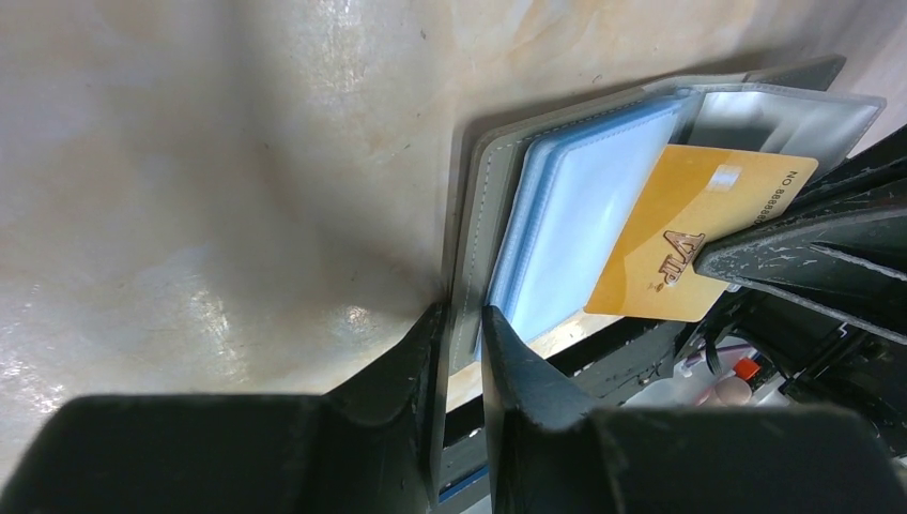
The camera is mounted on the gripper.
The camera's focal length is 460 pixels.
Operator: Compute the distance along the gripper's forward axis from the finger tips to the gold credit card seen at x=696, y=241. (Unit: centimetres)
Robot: 3.4 centimetres
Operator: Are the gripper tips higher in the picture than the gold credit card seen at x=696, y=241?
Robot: no
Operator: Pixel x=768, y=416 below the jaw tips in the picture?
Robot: yes
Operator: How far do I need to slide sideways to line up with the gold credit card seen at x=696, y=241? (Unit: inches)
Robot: right: 3.5 inches
